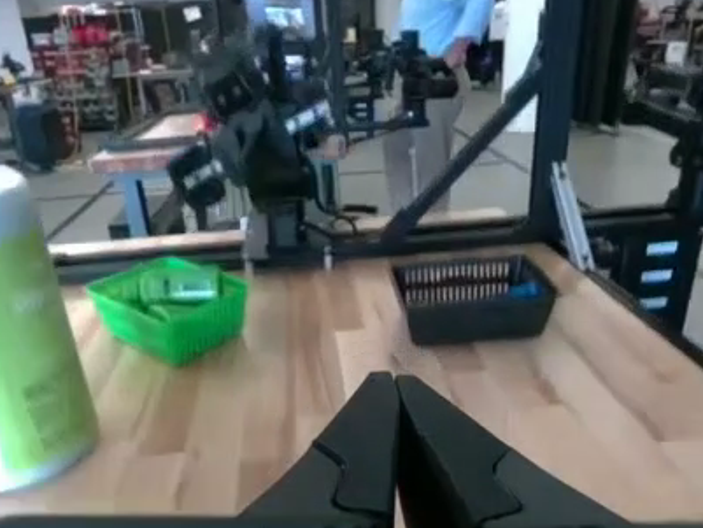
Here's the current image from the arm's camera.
For a robot that picked up the green tray at [176, 332], which way would it carry it to reach the black tray at [461, 306], left or right in the frame? Answer: right
The gripper's maximum opening is 7.6 cm. Is the black tray at [461, 306] narrow enough to go between the fingers? Reply YES or NO. Answer: NO
